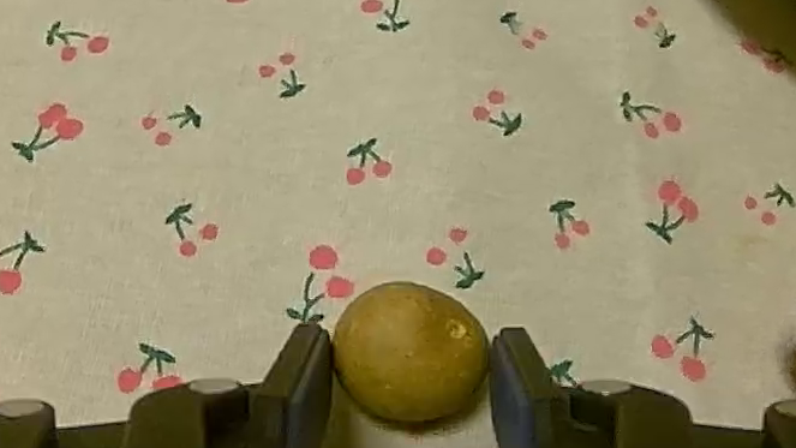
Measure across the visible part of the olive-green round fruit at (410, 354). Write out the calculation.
True size ≈ 2.5 cm
Endpoints: (410, 282), (410, 423)
Apparent size = 423 − 282 = 141 px
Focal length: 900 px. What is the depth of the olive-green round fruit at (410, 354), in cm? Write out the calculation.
Depth = focal length × true size / apparent size = 900 × 2.5 / 141 = 16.0 cm
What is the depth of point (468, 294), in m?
0.191
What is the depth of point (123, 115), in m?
0.210
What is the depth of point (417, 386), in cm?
15.0
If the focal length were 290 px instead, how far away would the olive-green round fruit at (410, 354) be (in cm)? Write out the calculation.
Depth = focal length × true size / apparent size = 290 × 2.5 / 141 = 5.1 cm
